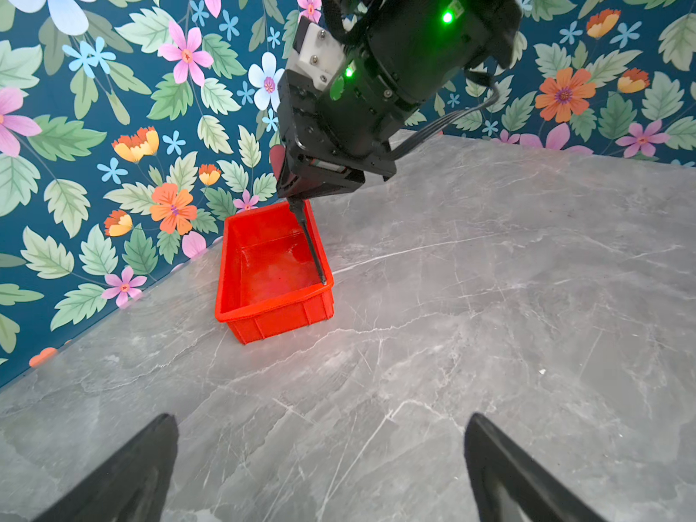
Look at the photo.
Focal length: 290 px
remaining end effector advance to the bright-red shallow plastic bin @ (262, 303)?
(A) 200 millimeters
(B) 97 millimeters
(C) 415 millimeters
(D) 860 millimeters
A
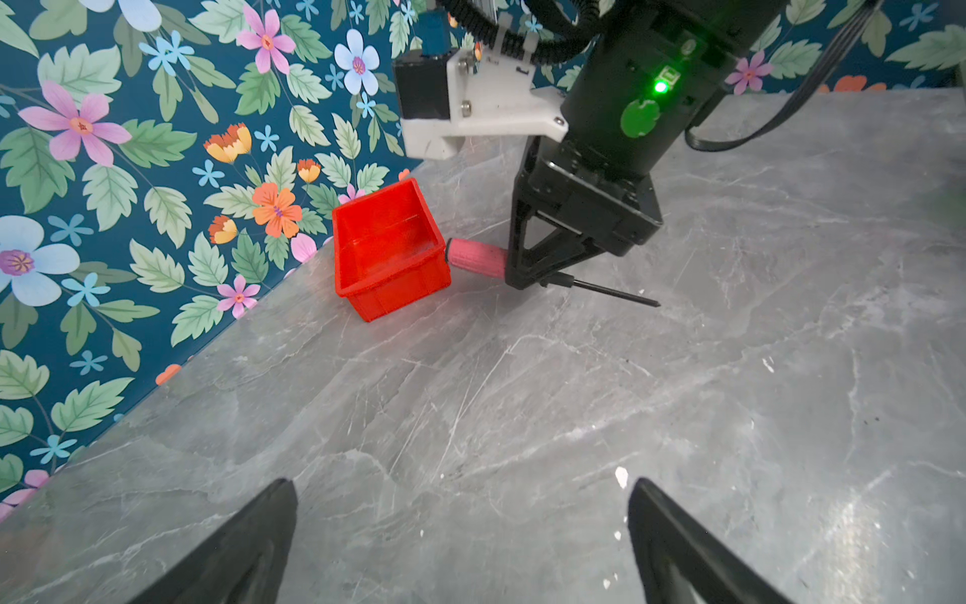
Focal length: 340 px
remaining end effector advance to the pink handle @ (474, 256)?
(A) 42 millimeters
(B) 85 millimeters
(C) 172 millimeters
C
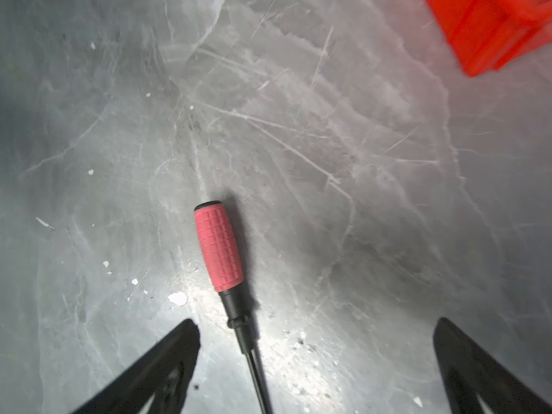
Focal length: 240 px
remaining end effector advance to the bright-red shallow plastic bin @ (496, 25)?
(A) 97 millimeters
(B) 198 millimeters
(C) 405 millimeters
A
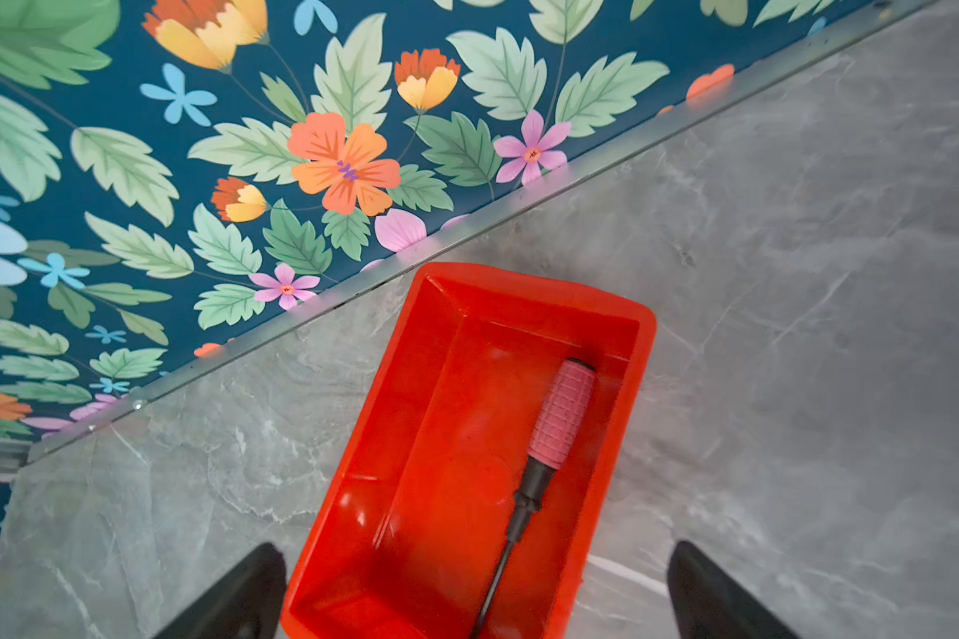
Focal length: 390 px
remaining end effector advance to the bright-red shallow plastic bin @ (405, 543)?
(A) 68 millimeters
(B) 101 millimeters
B
